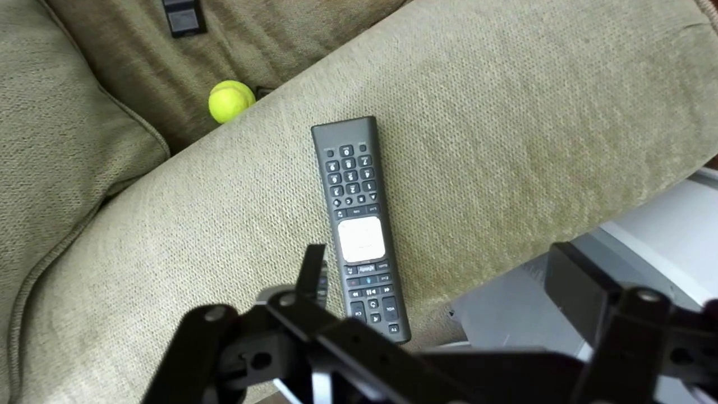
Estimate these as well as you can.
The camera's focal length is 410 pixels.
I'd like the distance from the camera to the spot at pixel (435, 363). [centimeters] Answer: 9.2
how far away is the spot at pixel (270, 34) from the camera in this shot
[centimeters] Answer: 53.9
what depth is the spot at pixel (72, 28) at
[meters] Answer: 0.497
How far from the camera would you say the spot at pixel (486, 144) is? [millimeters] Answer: 327
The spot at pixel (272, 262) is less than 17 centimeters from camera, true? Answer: no
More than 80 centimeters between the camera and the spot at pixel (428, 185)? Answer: no
